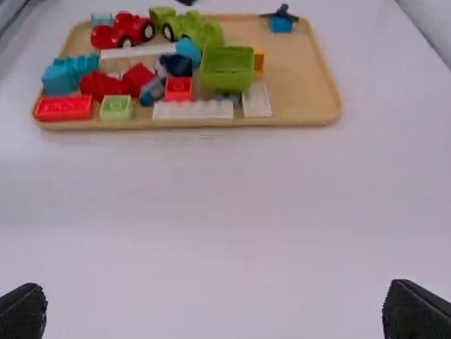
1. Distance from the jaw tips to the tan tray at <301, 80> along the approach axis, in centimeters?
41.7cm
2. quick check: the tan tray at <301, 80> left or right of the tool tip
Right
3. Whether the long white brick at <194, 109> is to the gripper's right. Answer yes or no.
No
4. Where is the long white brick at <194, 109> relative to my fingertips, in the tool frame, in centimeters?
Left 2.7cm; down 4.8cm; forward 34.4cm
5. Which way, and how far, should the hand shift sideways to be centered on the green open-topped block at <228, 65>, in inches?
Right 0.6in
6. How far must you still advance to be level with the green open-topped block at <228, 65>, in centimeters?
40.3cm
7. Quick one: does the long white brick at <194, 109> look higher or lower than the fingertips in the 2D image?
Higher
